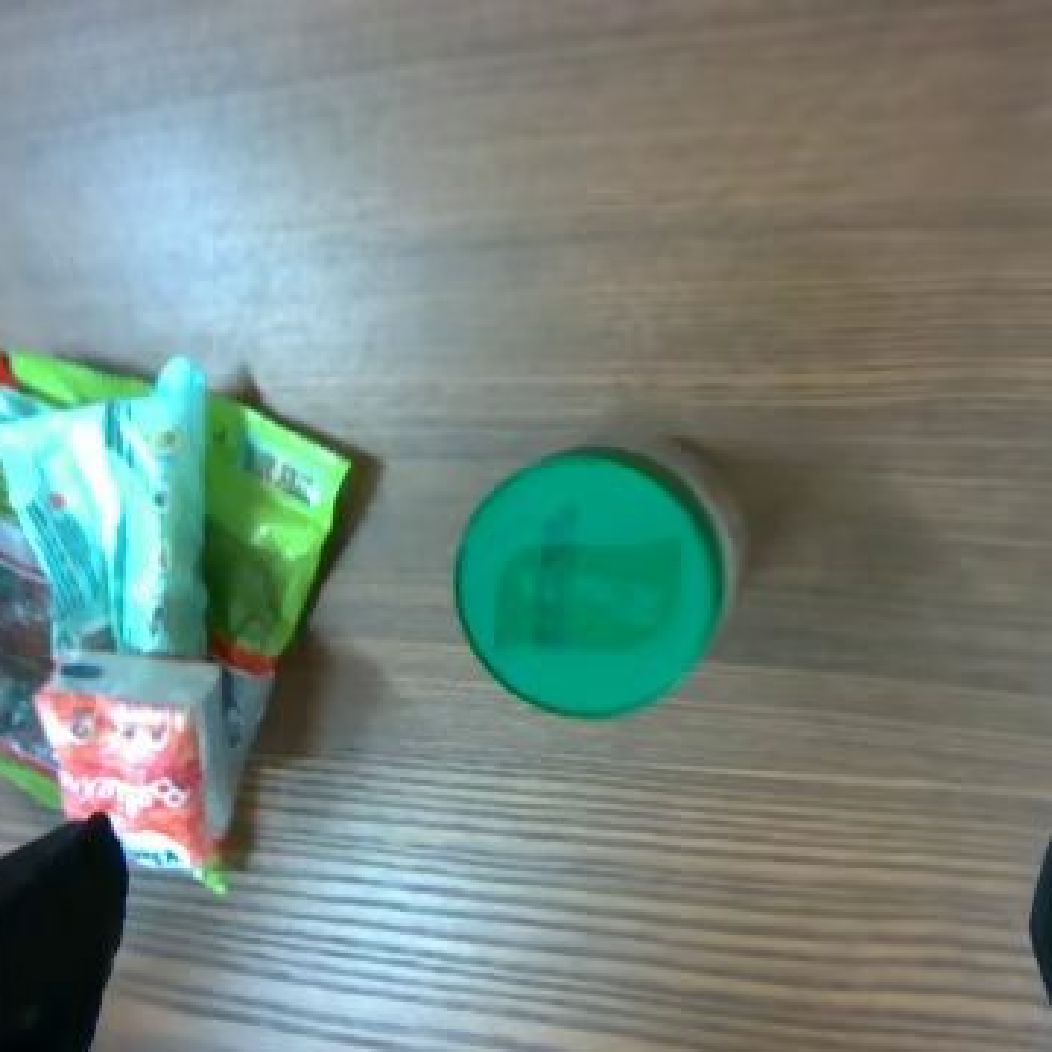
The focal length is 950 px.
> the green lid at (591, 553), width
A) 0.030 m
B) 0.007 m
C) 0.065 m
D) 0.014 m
C
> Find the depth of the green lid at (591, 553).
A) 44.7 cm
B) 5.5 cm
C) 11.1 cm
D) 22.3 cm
D
